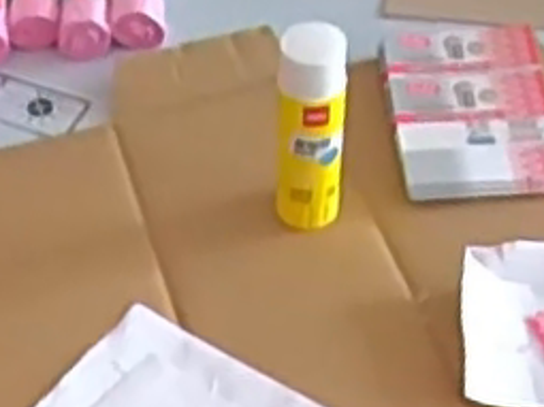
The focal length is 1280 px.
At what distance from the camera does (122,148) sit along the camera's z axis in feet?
2.117

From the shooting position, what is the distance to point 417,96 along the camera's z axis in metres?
0.647

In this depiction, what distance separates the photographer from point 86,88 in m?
0.673

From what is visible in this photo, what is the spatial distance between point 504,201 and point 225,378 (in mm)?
161

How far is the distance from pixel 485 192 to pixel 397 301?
0.235 feet

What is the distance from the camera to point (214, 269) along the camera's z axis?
0.595 m

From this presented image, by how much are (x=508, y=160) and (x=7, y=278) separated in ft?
0.792

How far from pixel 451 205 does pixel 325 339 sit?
0.307ft

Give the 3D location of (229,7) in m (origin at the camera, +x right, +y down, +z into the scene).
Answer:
(-0.024, -0.109, 0.710)

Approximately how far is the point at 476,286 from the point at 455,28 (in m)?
0.175

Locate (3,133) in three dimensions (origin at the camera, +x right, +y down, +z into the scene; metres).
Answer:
(-0.138, -0.036, 0.659)

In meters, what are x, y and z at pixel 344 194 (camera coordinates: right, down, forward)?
(0.035, -0.004, 0.614)

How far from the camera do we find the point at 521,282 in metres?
0.573

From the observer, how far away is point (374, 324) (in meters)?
0.570

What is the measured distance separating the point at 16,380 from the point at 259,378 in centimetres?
10.3

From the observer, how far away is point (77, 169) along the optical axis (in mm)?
636

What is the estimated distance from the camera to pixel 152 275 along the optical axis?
592 millimetres

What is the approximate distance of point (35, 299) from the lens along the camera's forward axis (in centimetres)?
57.6
